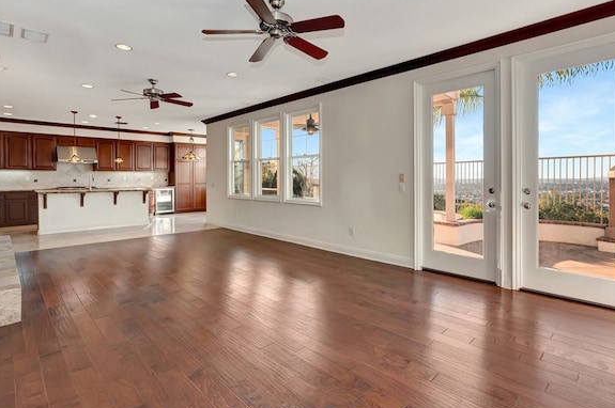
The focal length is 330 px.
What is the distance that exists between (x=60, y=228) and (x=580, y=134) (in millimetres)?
8840

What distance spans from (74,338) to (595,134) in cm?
470

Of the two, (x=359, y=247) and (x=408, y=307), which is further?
(x=359, y=247)

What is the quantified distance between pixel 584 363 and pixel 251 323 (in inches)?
89.8

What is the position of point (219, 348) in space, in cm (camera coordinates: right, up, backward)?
(-61, -101, -230)

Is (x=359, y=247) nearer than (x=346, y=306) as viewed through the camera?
No

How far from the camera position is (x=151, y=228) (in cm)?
783

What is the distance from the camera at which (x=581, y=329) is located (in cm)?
257

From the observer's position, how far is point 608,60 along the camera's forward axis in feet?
9.77

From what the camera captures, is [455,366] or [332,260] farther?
[332,260]

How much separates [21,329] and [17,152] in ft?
26.4

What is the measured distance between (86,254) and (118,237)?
1.50 meters

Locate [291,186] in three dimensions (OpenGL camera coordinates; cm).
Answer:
(-30, 33, -625)

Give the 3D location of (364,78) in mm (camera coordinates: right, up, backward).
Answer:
(812, 1800, -4760)

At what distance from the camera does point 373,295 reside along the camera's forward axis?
133 inches

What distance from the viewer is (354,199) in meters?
5.02

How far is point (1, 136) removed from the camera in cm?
808

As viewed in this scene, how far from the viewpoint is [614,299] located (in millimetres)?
2970

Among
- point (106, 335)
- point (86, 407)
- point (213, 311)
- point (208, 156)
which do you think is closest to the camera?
point (86, 407)

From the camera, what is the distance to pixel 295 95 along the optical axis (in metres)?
5.85

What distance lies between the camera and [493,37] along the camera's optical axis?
11.5ft

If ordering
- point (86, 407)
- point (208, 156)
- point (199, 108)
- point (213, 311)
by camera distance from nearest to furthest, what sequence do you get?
point (86, 407)
point (213, 311)
point (199, 108)
point (208, 156)

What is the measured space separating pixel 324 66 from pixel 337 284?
284 cm
